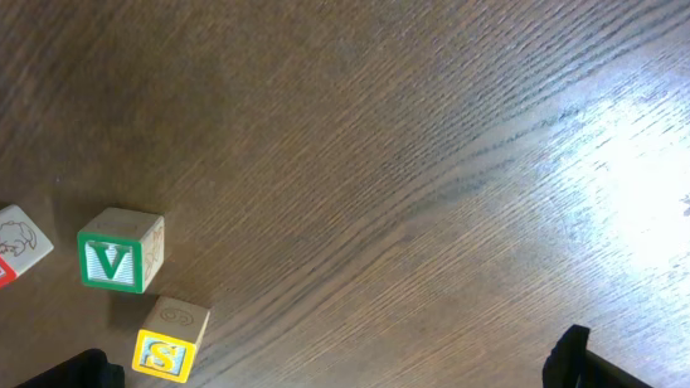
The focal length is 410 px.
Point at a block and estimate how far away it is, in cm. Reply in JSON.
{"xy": [121, 239], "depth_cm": 18.7}
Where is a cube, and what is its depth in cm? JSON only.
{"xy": [171, 333], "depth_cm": 21.4}
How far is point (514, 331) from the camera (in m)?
0.24
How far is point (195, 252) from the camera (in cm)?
22.4
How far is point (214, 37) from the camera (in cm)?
17.7
